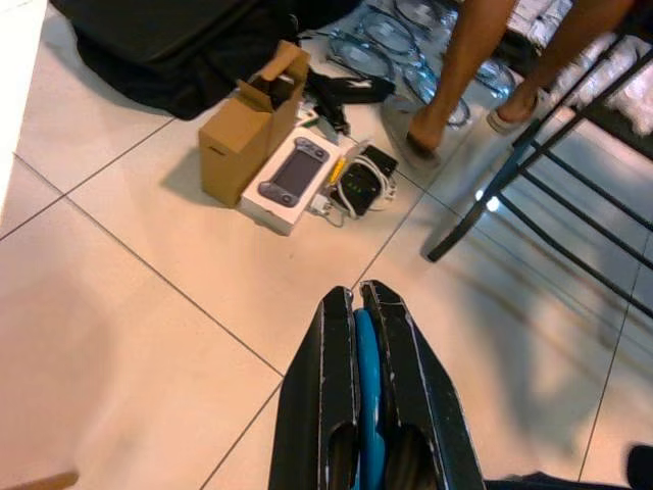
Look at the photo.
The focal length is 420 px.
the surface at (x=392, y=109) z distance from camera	111 cm
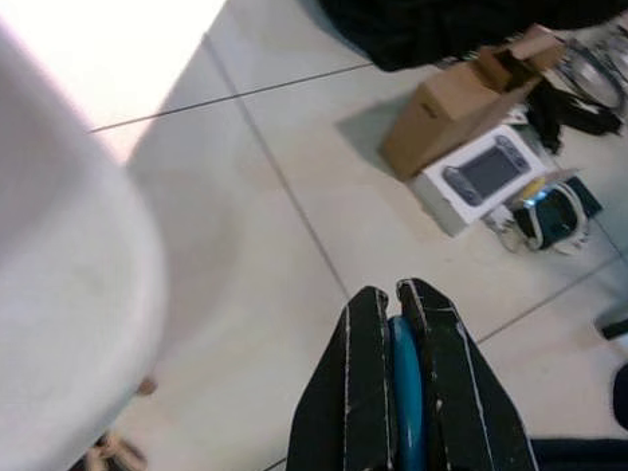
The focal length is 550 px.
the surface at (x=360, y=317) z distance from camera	9 cm
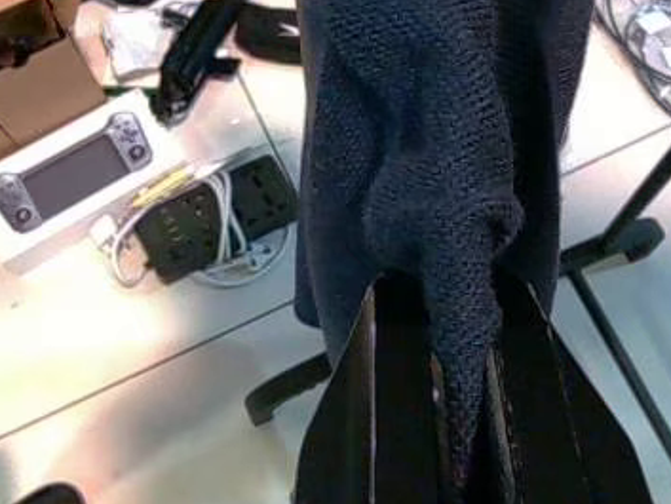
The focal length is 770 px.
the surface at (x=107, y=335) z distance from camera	95 cm
